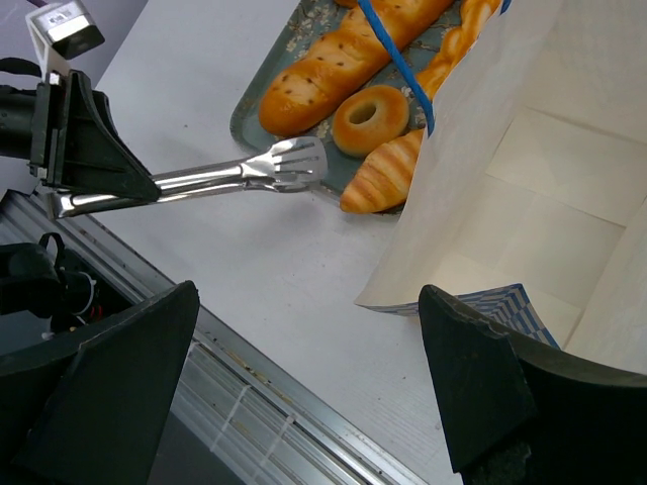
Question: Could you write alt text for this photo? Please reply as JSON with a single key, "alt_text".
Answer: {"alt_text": "Metal tongs held by a black robotic gripper near a tray of golden breads, with an open white bag alongside on a pale table."}

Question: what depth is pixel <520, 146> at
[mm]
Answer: 443

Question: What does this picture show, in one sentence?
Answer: A robot holds metal serving tongs near a tray of assorted golden-brown breads, next to an open white bag with a blue handle on a light table.

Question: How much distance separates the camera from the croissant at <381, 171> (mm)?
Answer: 434

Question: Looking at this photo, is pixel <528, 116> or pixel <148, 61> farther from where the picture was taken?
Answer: pixel <148, 61>

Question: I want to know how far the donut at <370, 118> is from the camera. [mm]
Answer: 483

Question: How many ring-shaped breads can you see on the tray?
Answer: There is one ring-shaped bread on the tray.

